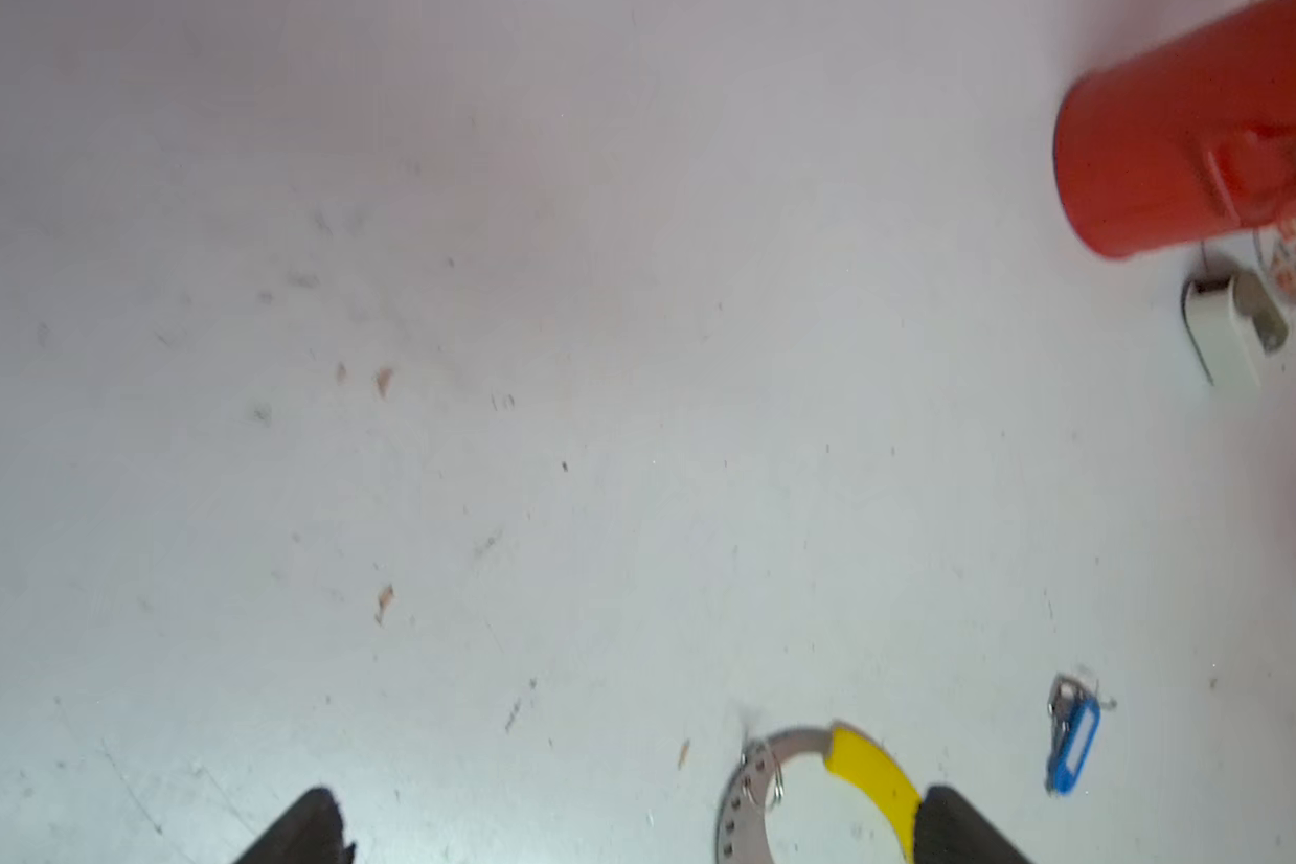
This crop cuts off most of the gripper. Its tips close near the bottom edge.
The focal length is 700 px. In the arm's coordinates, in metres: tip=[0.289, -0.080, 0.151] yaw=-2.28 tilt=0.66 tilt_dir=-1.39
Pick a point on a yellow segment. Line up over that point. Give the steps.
Yellow segment: at (856, 760)
Where the gripper would land: (422, 620)
Error right in the image ≈ 0.178 m
Error up in the image ≈ -0.072 m
Image right, in the arm's axes = (cos(yaw), sin(yaw)) = (cos(-2.28), sin(-2.28)) = (-0.651, -0.759)
Image up, in the arm's axes = (-sin(yaw), cos(yaw)) = (0.759, -0.651)
Move = error right × image right + error up × image up = 0.178 × (-0.651, -0.759) + (-0.072) × (0.759, -0.651) = (-0.171, -0.088) m
Target = tip + move = (0.289, -0.080) + (-0.171, -0.088) = (0.118, -0.168) m
Distance to move = √((-0.171)² + (-0.088)²) = 0.192 m
Lined up before the move (within 0.02 m)? 0.192 ≥ 0.02, so no
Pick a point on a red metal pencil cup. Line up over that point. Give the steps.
Red metal pencil cup: at (1219, 137)
Where the gripper would land: (422, 620)
Error right in the image ≈ 0.307 m
Error up in the image ≈ 0.172 m
Image right, in the arm's axes = (cos(yaw), sin(yaw)) = (cos(-2.28), sin(-2.28)) = (-0.651, -0.759)
Image up, in the arm's axes = (-sin(yaw), cos(yaw)) = (0.759, -0.651)
Move = error right × image right + error up × image up = 0.307 × (-0.651, -0.759) + 0.172 × (0.759, -0.651) = (-0.069, -0.345) m
Target = tip + move = (0.289, -0.080) + (-0.069, -0.345) = (0.220, -0.425) m
Distance to move = √((-0.069)² + (-0.345)²) = 0.352 m
Lined up before the move (within 0.02 m)? 0.352 ≥ 0.02, so no
